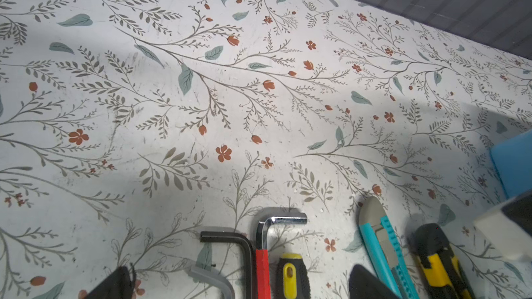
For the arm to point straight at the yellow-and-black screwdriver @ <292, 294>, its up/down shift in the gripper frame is 7.5cm down.
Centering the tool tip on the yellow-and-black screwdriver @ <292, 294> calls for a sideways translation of 4.0cm to the right.
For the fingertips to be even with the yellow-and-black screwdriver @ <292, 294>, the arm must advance 4.1cm.
